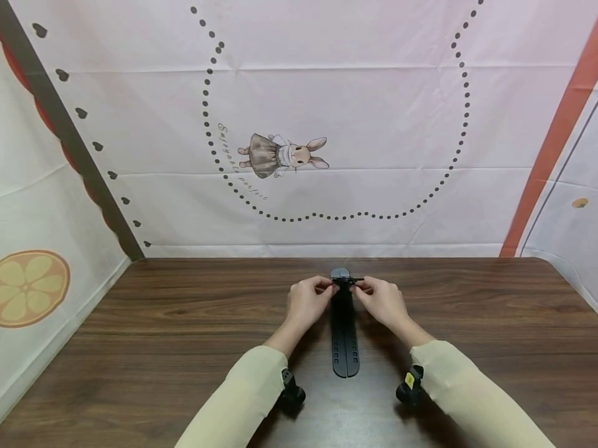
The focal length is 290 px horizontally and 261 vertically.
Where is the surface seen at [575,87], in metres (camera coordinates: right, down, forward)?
(0.478, -0.264, 0.455)

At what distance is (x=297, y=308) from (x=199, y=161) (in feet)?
1.17

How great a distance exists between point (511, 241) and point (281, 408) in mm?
612

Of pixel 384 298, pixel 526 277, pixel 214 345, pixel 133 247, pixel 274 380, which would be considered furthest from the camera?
pixel 133 247

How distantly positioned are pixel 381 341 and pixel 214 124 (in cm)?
52.2

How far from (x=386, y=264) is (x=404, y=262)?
0.153 feet

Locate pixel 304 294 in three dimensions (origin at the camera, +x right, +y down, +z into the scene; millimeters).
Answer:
(11, 132, 495)

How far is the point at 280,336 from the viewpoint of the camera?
1.428 feet

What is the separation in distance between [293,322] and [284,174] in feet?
1.05

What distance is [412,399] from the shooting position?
1.259 feet

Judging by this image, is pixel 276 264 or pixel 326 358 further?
pixel 276 264

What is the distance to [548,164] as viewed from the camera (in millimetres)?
533

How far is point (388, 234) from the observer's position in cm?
66.0

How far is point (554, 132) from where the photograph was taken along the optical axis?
0.50 meters

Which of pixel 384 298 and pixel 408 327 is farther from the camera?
pixel 384 298

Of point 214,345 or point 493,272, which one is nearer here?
point 214,345

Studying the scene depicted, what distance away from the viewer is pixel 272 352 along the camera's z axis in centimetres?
41.2

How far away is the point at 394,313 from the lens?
1.482ft

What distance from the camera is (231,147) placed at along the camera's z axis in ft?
1.88

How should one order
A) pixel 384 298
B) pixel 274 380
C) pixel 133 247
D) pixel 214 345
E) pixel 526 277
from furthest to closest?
pixel 133 247 > pixel 526 277 > pixel 214 345 > pixel 384 298 > pixel 274 380

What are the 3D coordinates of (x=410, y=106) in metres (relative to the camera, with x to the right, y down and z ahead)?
(0.204, -0.238, 0.515)

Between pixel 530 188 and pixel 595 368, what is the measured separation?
37.5cm

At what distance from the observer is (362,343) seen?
50.9 cm
